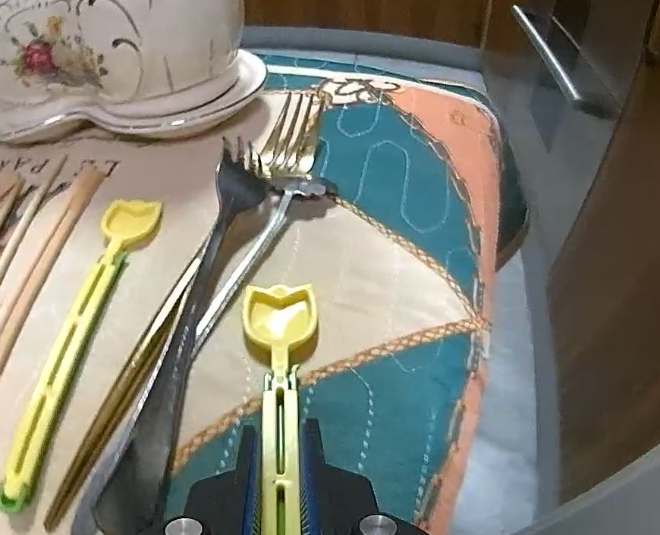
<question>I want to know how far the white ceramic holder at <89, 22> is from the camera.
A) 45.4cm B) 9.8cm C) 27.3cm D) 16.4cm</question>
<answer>D)</answer>
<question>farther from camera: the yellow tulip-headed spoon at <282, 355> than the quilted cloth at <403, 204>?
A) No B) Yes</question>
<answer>A)</answer>
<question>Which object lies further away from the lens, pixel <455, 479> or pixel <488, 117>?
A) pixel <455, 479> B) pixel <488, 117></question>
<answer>B)</answer>
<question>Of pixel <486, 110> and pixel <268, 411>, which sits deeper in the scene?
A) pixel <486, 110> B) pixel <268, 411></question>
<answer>A)</answer>
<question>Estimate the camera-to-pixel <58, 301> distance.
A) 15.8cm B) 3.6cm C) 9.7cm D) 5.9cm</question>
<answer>A)</answer>
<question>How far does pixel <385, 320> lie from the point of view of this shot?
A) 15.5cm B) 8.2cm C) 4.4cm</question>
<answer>A)</answer>
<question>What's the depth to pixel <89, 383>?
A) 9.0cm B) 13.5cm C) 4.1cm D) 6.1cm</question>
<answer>B)</answer>
